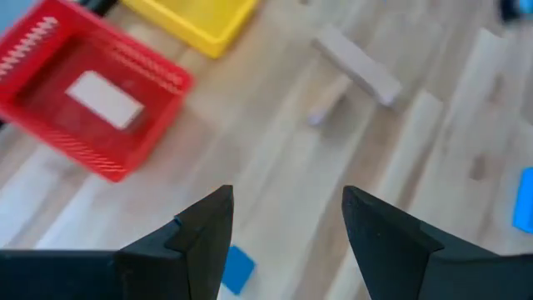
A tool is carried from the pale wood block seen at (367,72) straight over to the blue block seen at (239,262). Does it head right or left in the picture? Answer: left
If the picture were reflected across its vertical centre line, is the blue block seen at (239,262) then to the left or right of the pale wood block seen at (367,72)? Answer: right
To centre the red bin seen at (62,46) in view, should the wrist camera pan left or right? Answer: left
